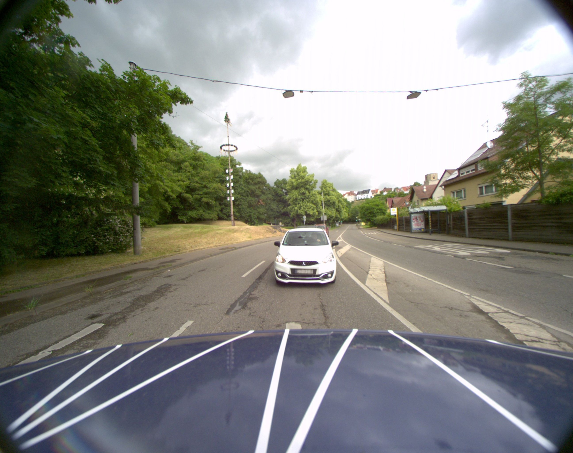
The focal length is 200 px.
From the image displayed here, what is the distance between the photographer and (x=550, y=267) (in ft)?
21.6

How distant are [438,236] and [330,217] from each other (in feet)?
137

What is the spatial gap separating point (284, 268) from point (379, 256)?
7.07m

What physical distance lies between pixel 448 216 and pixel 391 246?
8308mm

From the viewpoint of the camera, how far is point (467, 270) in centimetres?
682

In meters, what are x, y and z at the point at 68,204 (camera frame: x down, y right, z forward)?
(-0.82, -7.23, 6.64)

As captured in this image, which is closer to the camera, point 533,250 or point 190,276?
point 190,276

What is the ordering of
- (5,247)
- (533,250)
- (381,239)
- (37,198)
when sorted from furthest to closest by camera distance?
(381,239), (533,250), (37,198), (5,247)

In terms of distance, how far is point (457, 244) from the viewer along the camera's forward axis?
12.7m

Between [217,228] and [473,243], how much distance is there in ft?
87.0

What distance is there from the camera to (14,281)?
6281 millimetres

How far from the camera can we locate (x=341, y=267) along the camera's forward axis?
788 cm

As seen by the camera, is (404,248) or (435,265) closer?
(435,265)

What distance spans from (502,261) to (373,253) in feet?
16.2

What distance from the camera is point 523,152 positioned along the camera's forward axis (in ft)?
34.2

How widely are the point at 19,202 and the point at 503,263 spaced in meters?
16.4

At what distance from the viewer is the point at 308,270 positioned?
4.86 meters

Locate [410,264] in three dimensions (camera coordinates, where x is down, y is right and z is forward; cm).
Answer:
(144, 501, 818)

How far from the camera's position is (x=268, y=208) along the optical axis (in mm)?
62587

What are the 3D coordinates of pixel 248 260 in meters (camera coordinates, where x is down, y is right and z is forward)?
(1.60, -1.98, 10.07)

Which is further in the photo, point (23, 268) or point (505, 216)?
point (505, 216)

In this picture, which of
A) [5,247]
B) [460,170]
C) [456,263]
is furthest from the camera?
[460,170]

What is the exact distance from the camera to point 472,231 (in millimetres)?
13993
